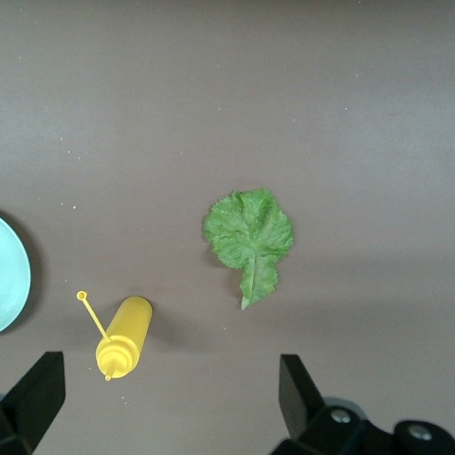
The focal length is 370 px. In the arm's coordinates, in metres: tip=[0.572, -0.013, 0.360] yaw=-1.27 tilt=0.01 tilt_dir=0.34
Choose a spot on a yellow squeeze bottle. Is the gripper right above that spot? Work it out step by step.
Yellow squeeze bottle: at (119, 346)
Spot straight below the gripper: (189, 244)
Gap right in the picture: about -0.073 m
Gap up in the picture: about -0.086 m
Picture right, in the arm's axes = (cos(yaw), sin(yaw)) = (cos(-1.27), sin(-1.27)) = (0.296, -0.955)
Picture up, in the arm's axes = (-sin(yaw), cos(yaw)) = (0.955, 0.296)
Move = gap right * picture right + gap up * picture up = -0.073 * (0.296, -0.955) + (-0.086) * (0.955, 0.296) = (-0.104, 0.044) m
Goal = tip + move = (0.572, -0.013) + (-0.104, 0.044) = (0.468, 0.031) m
Distance to move = sqrt((-0.104)^2 + 0.044^2) = 0.113 m
Lined up (within 0.02 m)? 0.113 >= 0.02, so no
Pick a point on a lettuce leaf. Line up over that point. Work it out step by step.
Lettuce leaf: at (246, 227)
Spot straight below the gripper: (189, 244)
Gap right in the picture: about 0.080 m
Gap up in the picture: about 0.025 m
Picture right, in the arm's axes = (cos(yaw), sin(yaw)) = (cos(-1.27), sin(-1.27)) = (0.296, -0.955)
Picture up, in the arm's axes = (-sin(yaw), cos(yaw)) = (0.955, 0.296)
Move = gap right * picture right + gap up * picture up = 0.080 * (0.296, -0.955) + 0.025 * (0.955, 0.296) = (0.048, -0.069) m
Goal = tip + move = (0.572, -0.013) + (0.048, -0.069) = (0.620, -0.082) m
Distance to move = sqrt(0.048^2 + (-0.069)^2) = 0.084 m
Already lined up (within 0.02 m)? 0.084 >= 0.02, so no
